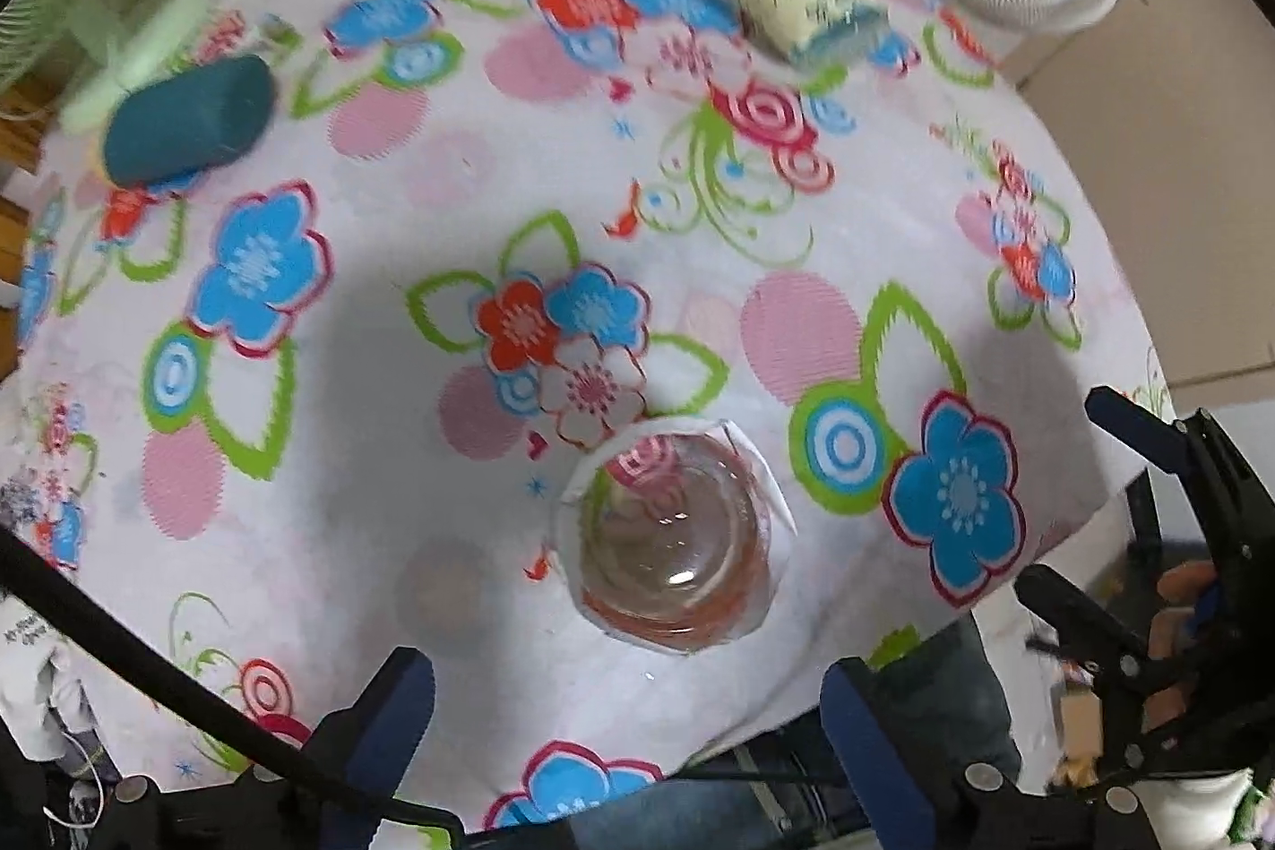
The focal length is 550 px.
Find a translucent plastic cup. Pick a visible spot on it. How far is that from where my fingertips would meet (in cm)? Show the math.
Where the fingertips would meet: at (622, 650), depth ≈ 13.1 cm
Translucent plastic cup: at (675, 546), depth ≈ 14.0 cm
Ahead = object depth - fingertip depth = 14.0 - 13.1 = 0.9 cm
Right of the fingertips ≈ 1.3 cm
Down from the fingertips ≈ -2.5 cm
Distance = √(ahead² + right² + down²) = √(0.9² + 1.3² + (-2.5)²) = 3.0 cm
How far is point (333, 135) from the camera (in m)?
0.204
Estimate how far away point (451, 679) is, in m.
0.208
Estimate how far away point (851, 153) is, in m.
0.220
